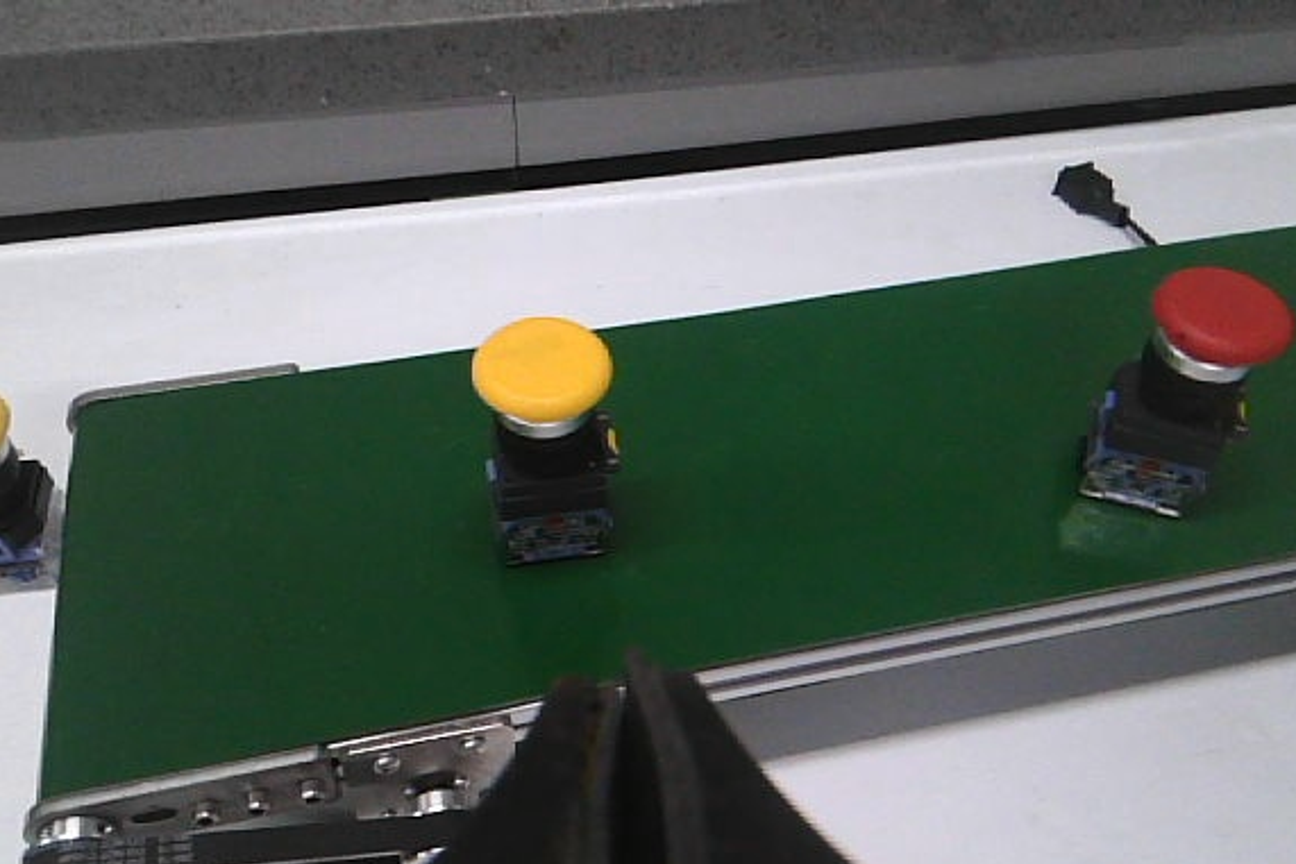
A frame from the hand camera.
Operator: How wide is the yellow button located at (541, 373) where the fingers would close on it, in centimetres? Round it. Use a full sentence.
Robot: The real-world width of the yellow button located at (541, 373) is close to 4 centimetres.
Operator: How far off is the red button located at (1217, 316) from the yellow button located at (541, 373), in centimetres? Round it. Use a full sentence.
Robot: The 3D distance between the yellow button located at (541, 373) and the red button located at (1217, 316) comes to 19 centimetres.
